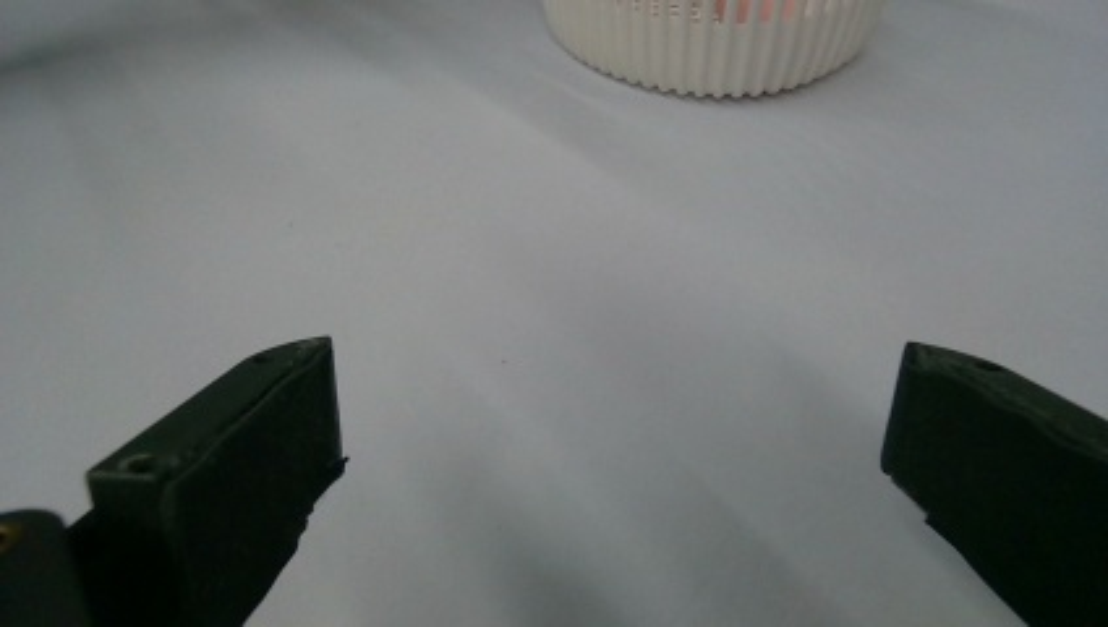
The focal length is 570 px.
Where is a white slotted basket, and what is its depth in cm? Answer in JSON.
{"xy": [717, 48], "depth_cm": 20.5}
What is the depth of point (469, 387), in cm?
15.4
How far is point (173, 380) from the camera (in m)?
0.166
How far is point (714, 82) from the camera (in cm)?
21.6
